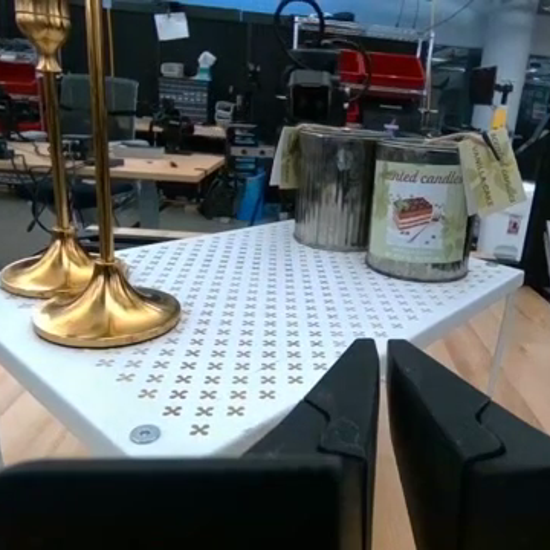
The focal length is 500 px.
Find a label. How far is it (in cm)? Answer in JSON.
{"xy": [420, 200], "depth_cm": 32.2}
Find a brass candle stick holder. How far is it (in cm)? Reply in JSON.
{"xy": [115, 315], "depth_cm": 22.4}
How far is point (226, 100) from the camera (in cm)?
470.1
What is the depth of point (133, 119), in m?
3.223
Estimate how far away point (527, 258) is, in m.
0.795
